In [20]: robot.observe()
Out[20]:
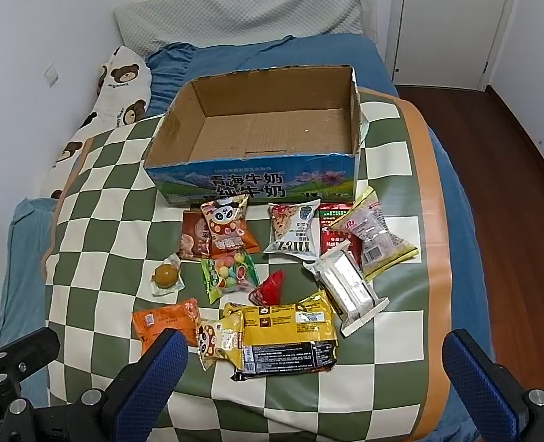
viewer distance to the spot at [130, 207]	21.1 inches
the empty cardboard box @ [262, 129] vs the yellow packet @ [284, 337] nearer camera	the yellow packet
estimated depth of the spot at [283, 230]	17.8 inches
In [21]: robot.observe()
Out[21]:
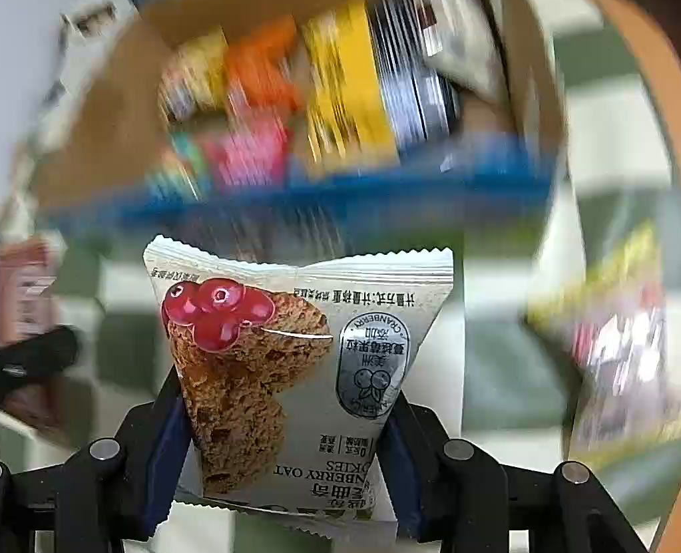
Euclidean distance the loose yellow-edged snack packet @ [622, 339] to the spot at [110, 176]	16.2 inches
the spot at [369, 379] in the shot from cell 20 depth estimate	13.5 inches
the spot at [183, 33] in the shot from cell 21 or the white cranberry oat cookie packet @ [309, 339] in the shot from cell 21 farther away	the spot at [183, 33] in the shot from cell 21
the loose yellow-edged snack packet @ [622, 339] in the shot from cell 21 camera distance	7.9 inches
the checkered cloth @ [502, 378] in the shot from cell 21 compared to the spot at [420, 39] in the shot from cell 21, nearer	the checkered cloth @ [502, 378] in the shot from cell 21
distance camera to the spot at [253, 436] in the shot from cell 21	3.6 inches
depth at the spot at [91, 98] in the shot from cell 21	11.5 inches
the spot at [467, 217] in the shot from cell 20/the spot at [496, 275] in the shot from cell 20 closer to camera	the spot at [467, 217] in the shot from cell 20
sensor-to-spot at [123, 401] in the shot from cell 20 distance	2.7 inches
